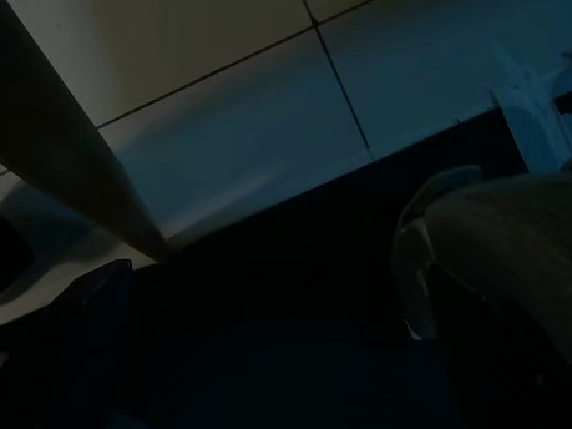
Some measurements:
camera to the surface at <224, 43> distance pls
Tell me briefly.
The depth is 0.714 metres.
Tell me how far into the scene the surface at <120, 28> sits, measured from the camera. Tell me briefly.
I'd say 0.755 metres.
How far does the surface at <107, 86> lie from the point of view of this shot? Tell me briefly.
That's 0.757 metres.
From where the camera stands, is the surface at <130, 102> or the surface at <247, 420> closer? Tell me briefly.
Pretty sure it's the surface at <247, 420>.
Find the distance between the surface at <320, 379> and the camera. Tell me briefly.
I'd estimate 0.634 metres.
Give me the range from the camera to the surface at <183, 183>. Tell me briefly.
About 0.717 metres.
